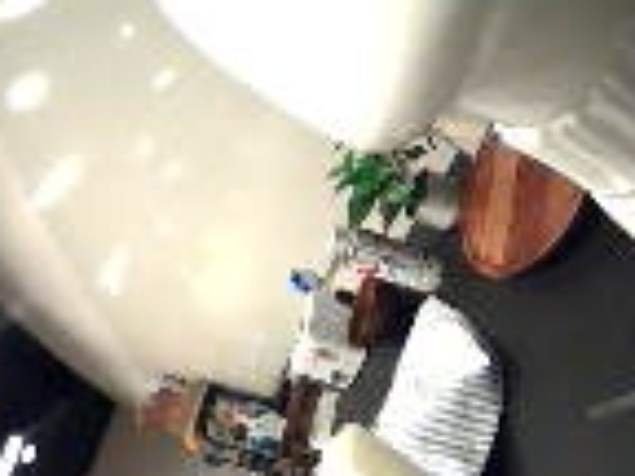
Input: What depth does the camera see the point at <478, 363> at?
Output: 345 millimeters
Input: What depth does the camera see the point at <513, 271> at?
Output: 324 millimeters
Input: What depth does the camera see the point at <191, 416> at?
Output: 2232 millimeters
Input: What depth does the camera see the point at <544, 447> at?
Output: 231 millimeters
